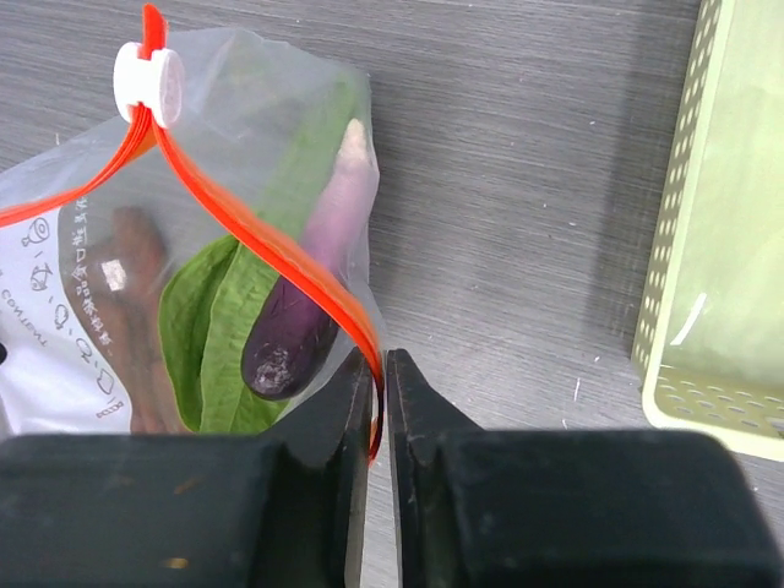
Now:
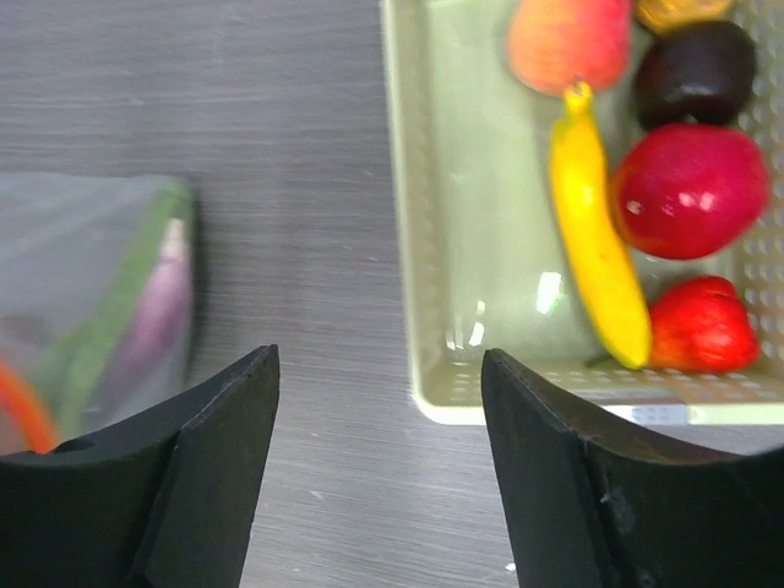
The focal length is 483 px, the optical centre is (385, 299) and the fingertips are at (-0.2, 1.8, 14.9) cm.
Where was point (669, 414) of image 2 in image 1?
out of view
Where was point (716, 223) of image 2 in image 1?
out of view
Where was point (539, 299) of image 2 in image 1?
[768, 310]
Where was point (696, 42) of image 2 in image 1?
out of view
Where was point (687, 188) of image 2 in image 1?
out of view
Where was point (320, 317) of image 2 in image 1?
[490, 278]
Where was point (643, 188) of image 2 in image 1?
out of view
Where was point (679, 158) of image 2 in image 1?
out of view
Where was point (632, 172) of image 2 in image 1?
out of view
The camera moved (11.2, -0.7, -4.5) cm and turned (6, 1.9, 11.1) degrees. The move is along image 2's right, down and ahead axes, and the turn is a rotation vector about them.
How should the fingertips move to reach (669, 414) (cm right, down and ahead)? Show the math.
In image 1: out of view, so can't triangulate
Estimated depth ≈ 24.9 cm
Right of the camera ≈ 14.8 cm
Down from the camera ≈ 6.0 cm
From the fingertips = (right, down, depth) − fingertips = (14.8, 6.0, 24.9) − (-0.2, 1.8, 14.9) = (15.0, 4.2, 10.0) cm
Would closing now pinch that exact spot? no
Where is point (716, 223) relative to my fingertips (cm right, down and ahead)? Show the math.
In image 1: out of view, so can't triangulate
Estimated depth ≈ 24.8 cm
Right of the camera ≈ 17.2 cm
Down from the camera ≈ -4.0 cm
From the fingertips = (right, down, depth) − fingertips = (17.2, -4.0, 24.8) − (-0.2, 1.8, 14.9) = (17.4, -5.8, 9.9) cm
Would closing now pinch that exact spot? no
